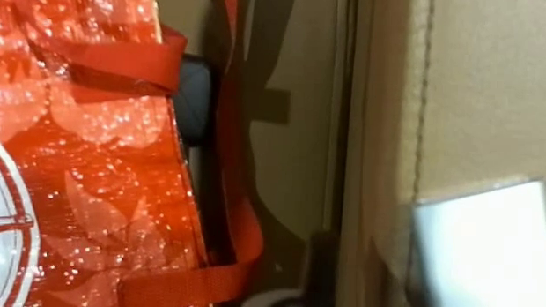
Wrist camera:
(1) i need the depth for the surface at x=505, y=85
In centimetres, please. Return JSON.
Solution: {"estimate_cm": 15.7}
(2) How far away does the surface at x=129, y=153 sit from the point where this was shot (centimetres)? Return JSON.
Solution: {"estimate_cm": 34.5}
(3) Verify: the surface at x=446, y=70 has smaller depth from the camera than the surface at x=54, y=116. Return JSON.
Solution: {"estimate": true}
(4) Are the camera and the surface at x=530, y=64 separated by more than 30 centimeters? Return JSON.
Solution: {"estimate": false}
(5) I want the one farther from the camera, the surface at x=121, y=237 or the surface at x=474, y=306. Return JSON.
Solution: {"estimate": "surface at x=121, y=237"}
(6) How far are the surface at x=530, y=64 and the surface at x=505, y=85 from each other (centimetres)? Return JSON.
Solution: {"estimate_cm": 0.8}
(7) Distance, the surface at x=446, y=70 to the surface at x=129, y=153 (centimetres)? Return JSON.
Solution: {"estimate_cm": 22.0}
